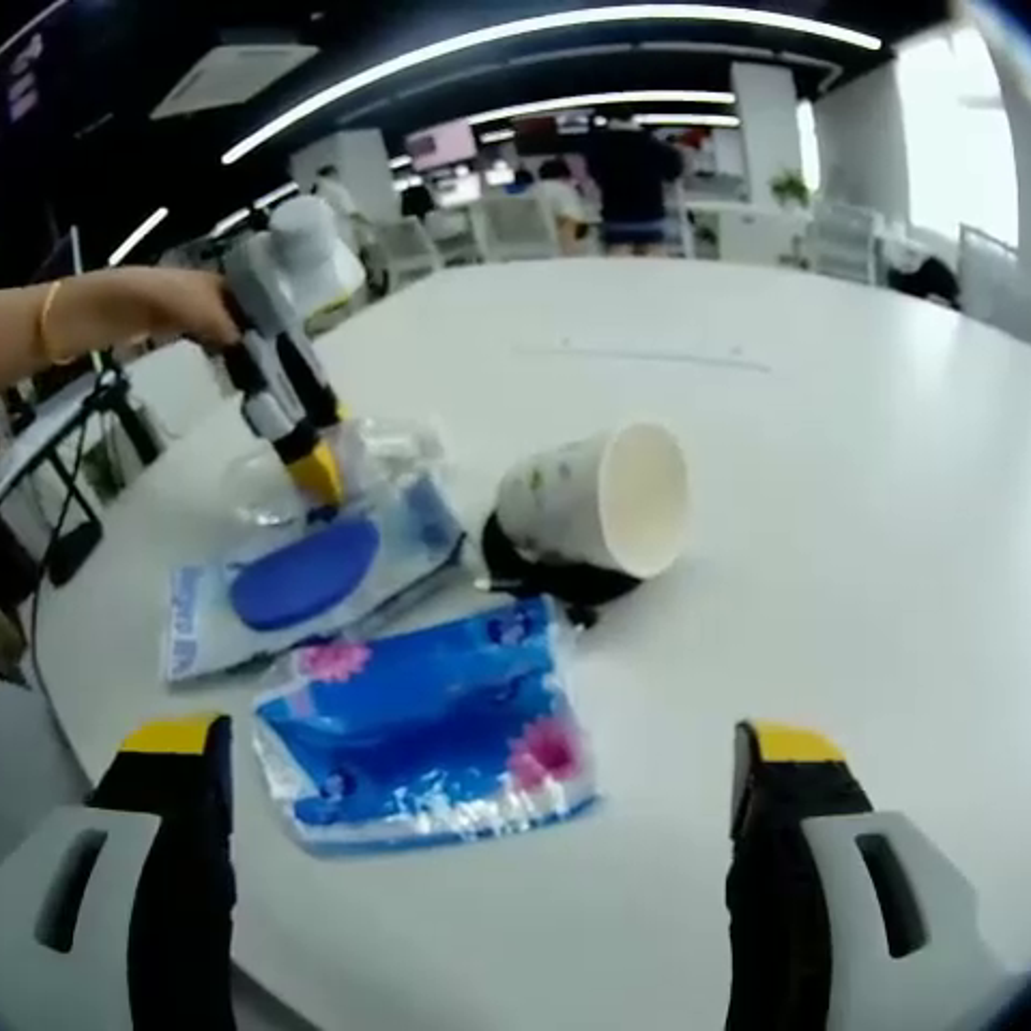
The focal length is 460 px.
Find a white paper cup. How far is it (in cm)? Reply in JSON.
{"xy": [602, 499], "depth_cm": 17.4}
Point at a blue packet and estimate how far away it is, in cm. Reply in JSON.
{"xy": [434, 735], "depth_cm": 16.7}
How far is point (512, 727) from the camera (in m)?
0.169
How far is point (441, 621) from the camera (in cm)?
23.3
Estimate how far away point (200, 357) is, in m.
1.719
